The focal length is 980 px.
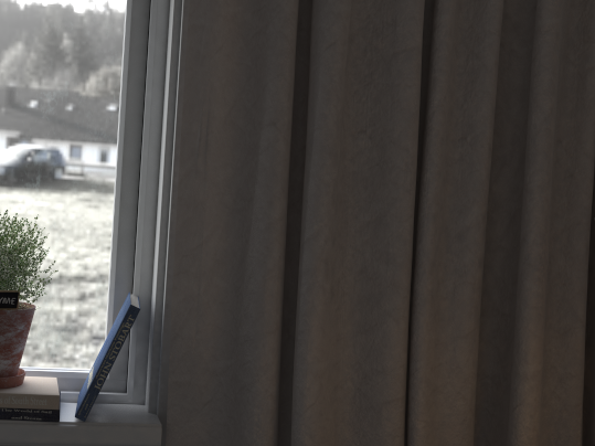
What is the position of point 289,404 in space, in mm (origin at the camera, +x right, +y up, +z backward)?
(-15, -324, -1754)

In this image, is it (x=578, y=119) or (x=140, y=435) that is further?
(x=578, y=119)

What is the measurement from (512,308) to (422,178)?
300 millimetres

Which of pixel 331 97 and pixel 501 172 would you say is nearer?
pixel 331 97

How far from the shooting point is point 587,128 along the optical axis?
1.81 meters

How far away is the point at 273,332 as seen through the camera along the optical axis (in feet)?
5.50

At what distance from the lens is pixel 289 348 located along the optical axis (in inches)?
69.2

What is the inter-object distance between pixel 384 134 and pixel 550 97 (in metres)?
0.30

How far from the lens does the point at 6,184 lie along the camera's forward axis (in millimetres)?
1814

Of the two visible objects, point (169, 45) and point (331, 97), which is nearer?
point (331, 97)

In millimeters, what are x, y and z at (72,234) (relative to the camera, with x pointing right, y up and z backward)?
(-431, -22, -1847)

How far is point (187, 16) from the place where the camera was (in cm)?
175

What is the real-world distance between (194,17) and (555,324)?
0.85m

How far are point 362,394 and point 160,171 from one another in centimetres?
55

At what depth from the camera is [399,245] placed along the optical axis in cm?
172

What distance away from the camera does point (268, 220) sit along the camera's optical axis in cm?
167

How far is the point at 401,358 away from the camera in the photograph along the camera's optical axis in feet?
5.67

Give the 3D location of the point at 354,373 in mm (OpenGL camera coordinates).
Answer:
(100, -266, -1741)

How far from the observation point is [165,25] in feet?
5.98

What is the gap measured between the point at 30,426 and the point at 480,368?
823 mm

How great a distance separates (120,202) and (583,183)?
0.85m
